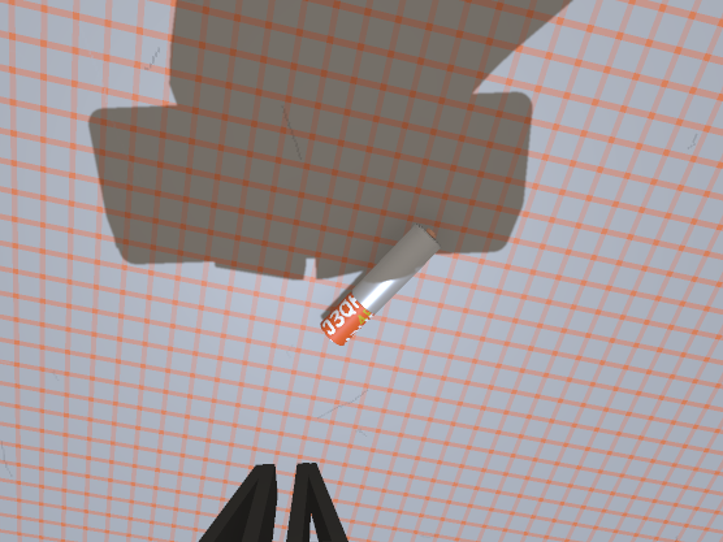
fingers-to-battery vertical offset, gripper frame (cm): 1.3 up
lateral move to align with the battery (cm): 2.2 right
the surface at [532, 499] lateral offset from jaws (cm): 8.4 right
fingertip approach offset of the battery (cm): 7.3
the surface at [92, 220] L/R of the gripper: left
